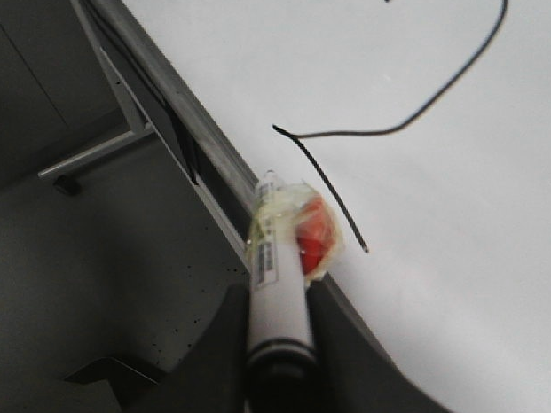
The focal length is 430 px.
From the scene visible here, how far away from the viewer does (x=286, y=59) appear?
25.5 centimetres

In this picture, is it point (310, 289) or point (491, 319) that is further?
point (491, 319)

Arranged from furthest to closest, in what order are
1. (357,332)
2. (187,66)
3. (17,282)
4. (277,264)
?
(17,282)
(187,66)
(277,264)
(357,332)

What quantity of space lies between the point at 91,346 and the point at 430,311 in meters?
1.074

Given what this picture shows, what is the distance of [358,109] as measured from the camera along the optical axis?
0.227m

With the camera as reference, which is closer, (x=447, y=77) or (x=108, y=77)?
(x=447, y=77)

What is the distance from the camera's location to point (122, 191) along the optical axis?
1308 mm

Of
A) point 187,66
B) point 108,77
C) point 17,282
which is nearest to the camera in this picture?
point 187,66

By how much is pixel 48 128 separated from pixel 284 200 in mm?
1263

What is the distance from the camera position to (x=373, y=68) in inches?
8.67

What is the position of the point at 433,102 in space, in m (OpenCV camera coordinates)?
(0.074, -0.049, 0.203)

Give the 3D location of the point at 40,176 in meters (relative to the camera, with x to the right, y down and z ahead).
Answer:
(-0.691, -0.088, 1.298)

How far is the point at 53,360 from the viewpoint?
1.080 m

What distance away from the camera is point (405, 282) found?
21.5 centimetres

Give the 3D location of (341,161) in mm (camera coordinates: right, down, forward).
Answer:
(36, -24, 235)

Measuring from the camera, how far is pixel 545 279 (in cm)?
17.8

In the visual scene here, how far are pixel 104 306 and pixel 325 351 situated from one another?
3.890 feet

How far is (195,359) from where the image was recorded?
0.079 meters

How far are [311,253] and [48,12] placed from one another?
3.203 ft

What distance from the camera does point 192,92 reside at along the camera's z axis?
1.009 ft

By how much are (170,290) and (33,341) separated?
35.0cm

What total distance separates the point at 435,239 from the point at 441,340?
0.048m

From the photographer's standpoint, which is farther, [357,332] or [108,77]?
[108,77]
